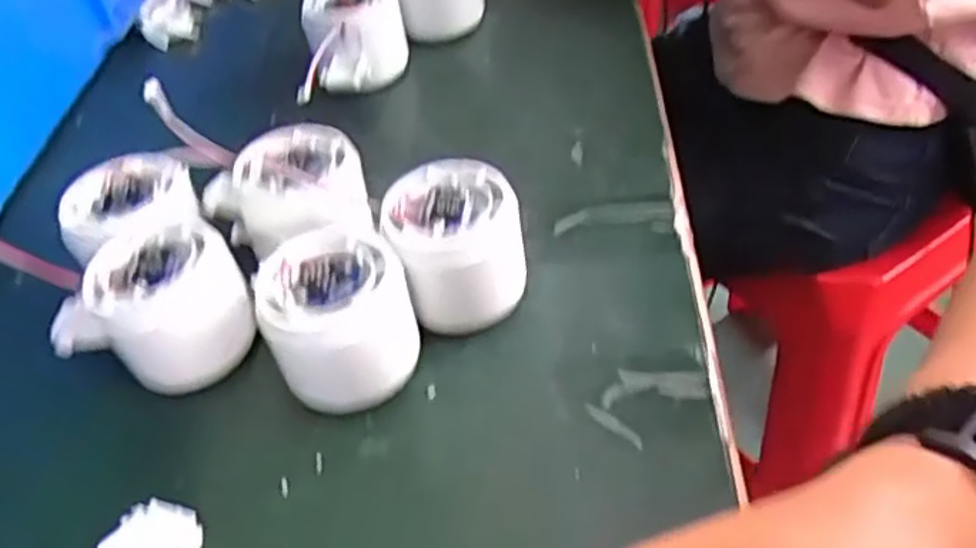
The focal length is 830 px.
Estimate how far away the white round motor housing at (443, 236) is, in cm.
36.1
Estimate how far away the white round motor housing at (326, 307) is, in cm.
34.0
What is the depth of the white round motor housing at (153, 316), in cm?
35.4
